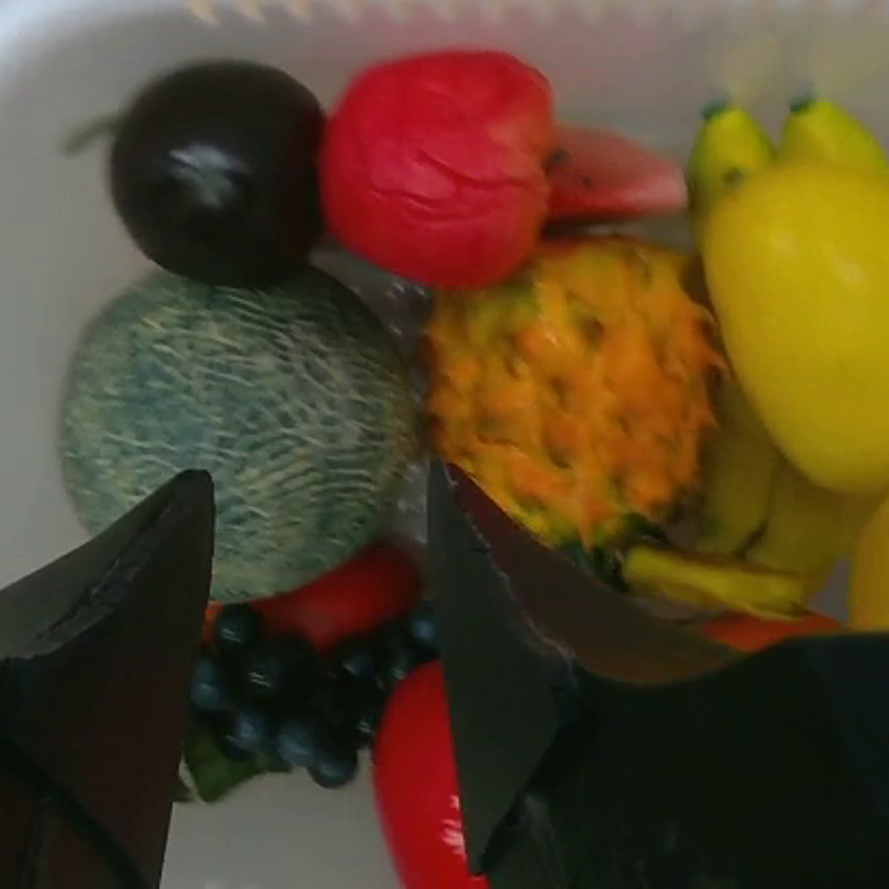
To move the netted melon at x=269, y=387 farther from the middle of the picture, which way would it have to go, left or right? left
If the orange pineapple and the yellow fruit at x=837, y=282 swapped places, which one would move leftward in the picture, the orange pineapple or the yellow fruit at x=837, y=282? the yellow fruit
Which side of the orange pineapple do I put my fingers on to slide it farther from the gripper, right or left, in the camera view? left
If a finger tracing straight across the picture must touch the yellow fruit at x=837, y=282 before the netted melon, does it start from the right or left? right
